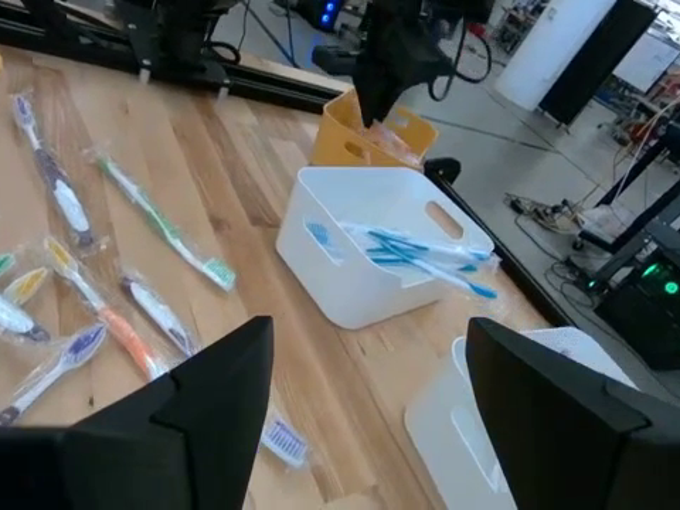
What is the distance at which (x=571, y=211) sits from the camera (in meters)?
3.60

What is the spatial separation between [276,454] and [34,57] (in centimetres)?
51.1

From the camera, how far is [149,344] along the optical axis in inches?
12.15

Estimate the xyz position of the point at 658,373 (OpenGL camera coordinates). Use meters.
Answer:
(1.762, -0.656, -2.575)

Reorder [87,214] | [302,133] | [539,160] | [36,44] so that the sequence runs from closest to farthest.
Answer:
[87,214] < [36,44] < [302,133] < [539,160]

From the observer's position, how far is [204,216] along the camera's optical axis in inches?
17.19

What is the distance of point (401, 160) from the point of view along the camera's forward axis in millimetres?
550

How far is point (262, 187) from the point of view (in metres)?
0.52

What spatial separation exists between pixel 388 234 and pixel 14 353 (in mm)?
312

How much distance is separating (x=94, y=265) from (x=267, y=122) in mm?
379

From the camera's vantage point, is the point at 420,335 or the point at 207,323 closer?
the point at 207,323

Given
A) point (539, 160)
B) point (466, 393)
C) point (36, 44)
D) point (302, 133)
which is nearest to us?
point (466, 393)

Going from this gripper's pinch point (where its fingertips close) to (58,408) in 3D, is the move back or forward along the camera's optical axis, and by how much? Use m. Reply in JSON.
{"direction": "forward", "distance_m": 0.144}

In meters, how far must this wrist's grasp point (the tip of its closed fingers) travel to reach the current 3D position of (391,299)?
0.30

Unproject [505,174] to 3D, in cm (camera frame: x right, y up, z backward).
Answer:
(141.1, 68.4, -397.5)

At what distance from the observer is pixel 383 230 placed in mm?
453

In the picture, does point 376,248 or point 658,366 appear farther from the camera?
point 658,366

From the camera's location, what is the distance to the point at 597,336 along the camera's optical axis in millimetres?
2576

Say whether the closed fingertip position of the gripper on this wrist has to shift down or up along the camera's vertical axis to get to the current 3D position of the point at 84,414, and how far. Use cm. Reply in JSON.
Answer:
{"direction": "down", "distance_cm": 7.2}

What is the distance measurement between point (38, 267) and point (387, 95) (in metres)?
0.43

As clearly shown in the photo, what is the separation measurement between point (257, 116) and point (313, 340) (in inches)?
15.39

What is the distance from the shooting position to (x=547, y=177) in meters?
4.44

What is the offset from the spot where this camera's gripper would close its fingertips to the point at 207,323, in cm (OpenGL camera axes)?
(-10.8, -3.3, -23.7)

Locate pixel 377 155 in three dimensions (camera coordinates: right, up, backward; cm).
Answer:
(4.5, 11.9, -55.3)

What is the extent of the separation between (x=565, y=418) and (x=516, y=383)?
14 millimetres

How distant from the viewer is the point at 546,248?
10.393 feet

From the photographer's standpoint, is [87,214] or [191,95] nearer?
[87,214]
